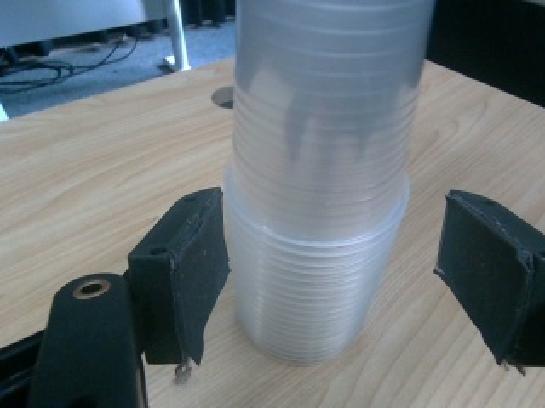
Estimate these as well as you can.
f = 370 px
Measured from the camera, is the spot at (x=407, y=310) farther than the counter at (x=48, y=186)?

no

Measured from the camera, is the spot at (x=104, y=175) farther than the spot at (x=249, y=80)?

yes

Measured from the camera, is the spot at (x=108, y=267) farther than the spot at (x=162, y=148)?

no

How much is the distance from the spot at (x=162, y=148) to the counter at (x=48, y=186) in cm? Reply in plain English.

The distance of the spot at (x=162, y=148) from the counter at (x=48, y=186) is about 8.6 centimeters.

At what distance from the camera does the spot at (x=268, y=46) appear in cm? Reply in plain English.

The distance from the camera to the spot at (x=268, y=46) comes out to 9.3 centimeters.

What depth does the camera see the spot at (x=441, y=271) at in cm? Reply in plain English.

The camera is separated from the spot at (x=441, y=271) by 10.2 centimeters.

